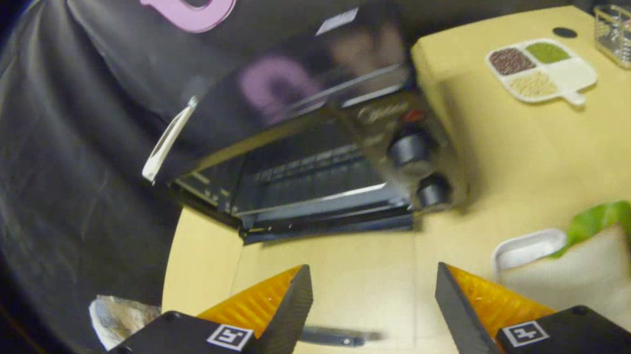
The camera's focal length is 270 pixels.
Question: How much distance separates the camera from the white tray at (526,249)?
Answer: It's about 18.9 centimeters away.

Question: How far from the camera would you say the table at (544,162) is?
Answer: Depth: 21.6 centimeters.

Question: Tell me the distance from the viewpoint to the sandwich at (584,272).
Answer: Roughly 13.7 centimeters from the viewpoint.

Question: i need the depth for the spot at pixel (419,314)
Answer: Close to 22.6 centimeters.

Question: What is the distance between the camera and the spot at pixel (568,71)?
Answer: Roughly 22.5 centimeters from the viewpoint.

Question: Estimate the real-world distance between the sandwich at (584,272) and the white tray at (526,249).
Answer: Best guess: 7.5 centimeters.

Question: If I drew a straight line from the table at (544,162) to the spot at pixel (334,193), how long would it be?
Answer: I get 26.0 centimeters.

